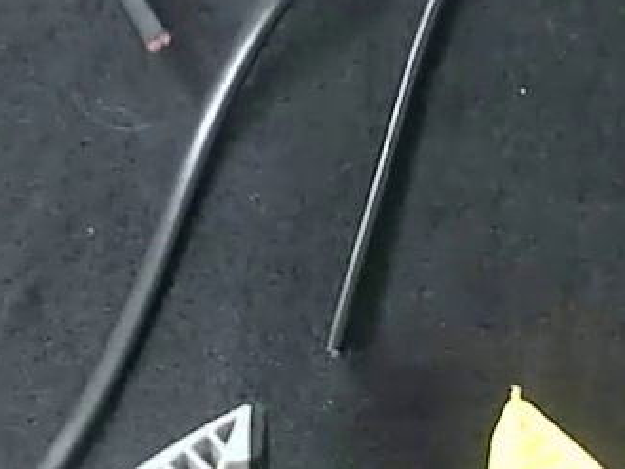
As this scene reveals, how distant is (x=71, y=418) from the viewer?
144 millimetres

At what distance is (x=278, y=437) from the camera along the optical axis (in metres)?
0.139

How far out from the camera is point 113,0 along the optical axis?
152 mm

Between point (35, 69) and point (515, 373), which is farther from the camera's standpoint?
point (35, 69)

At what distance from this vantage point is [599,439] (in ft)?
0.424

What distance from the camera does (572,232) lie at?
0.133 meters

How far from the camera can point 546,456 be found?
10.7 cm

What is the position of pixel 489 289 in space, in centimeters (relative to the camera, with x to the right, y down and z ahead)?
(2.7, 0.9, 13.5)

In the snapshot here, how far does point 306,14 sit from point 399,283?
47mm

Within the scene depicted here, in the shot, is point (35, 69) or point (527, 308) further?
point (35, 69)

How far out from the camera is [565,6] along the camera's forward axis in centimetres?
13.7

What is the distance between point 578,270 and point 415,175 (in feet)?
0.095

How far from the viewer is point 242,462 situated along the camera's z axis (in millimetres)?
108

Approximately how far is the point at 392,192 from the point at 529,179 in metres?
0.021

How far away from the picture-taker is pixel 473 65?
139mm

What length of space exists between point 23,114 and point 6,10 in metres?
0.019

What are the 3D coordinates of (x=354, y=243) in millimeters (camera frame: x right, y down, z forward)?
(7, 2, 137)

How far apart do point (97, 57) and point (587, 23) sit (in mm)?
81

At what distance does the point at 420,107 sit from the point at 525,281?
32mm

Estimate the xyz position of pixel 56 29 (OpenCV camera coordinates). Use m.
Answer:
(-0.045, -0.036, 0.153)
